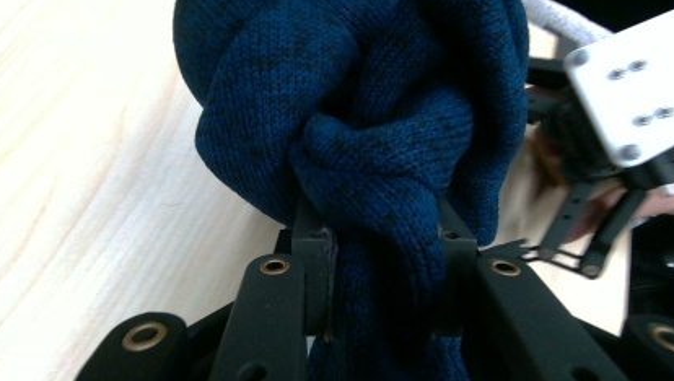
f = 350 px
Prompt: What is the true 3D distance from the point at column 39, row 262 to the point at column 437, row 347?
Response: 0.201 m

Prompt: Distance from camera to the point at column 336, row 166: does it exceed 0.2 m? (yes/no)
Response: no

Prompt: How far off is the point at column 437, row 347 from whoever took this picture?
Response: 0.081 m

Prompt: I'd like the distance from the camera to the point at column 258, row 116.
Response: 0.087 m

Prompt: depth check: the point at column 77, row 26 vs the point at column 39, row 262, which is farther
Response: the point at column 77, row 26

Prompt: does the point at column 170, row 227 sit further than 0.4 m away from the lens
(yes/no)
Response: no

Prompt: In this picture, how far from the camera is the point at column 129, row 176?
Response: 0.204 m

